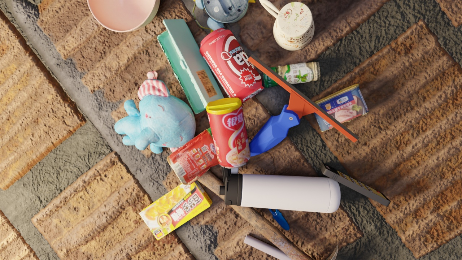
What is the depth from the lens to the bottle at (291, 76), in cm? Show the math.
Edges: (263, 78), (320, 70)
Real size parallel to the image plane ≈ 11.4 cm
Size in pixels = sqrt((320 - 263)^2 + (78 - 70)^2) = 58 px
Focal length ≈ 330 px
Distance from the camera = focal length * real size / size in pixels = 330 * 11.4 / 58 = 64.9 cm
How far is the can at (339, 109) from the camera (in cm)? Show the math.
Edges: (315, 117), (363, 97)
Real size parallel to the image plane ≈ 10.0 cm
Size in pixels = sqrt((363 - 315)^2 + (117 - 97)^2) = 52 px
Distance from the camera = focal length * real size / size in pixels = 330 * 10.0 / 52 = 63.5 cm
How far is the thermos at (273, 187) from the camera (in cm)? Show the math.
Edges: (219, 187), (340, 197)
Real size parallel to the image plane ≈ 24.2 cm
Size in pixels = sqrt((340 - 219)^2 + (197 - 187)^2) = 121 px
Distance from the camera = focal length * real size / size in pixels = 330 * 24.2 / 121 = 66.0 cm
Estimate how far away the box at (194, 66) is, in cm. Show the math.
Edges: (165, 19), (208, 103)
Real size parallel to the image plane ≈ 18.9 cm
Size in pixels = sqrt((208 - 165)^2 + (103 - 19)^2) = 94 px
Distance from the camera = focal length * real size / size in pixels = 330 * 18.9 / 94 = 66.4 cm
